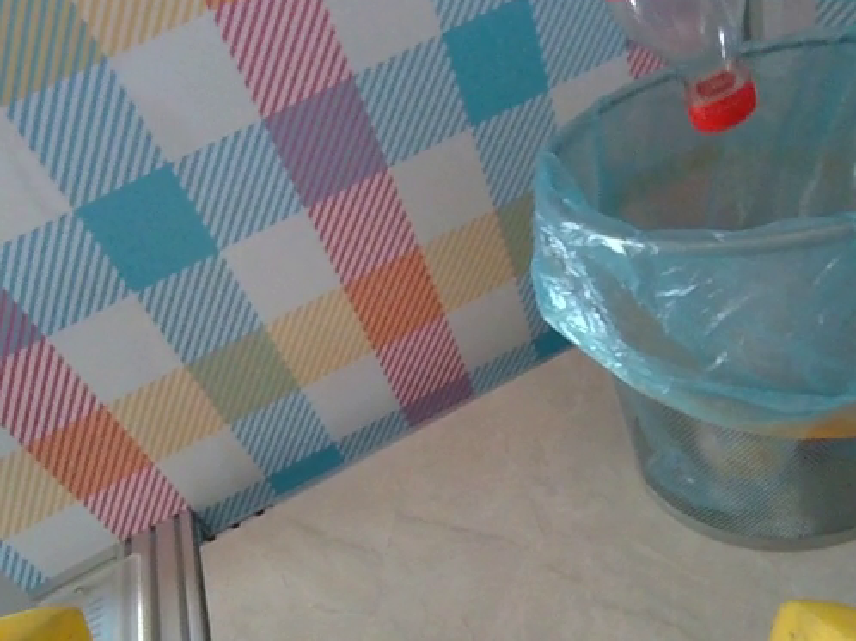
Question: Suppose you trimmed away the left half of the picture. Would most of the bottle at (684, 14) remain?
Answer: yes

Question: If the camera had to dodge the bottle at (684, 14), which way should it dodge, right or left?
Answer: left

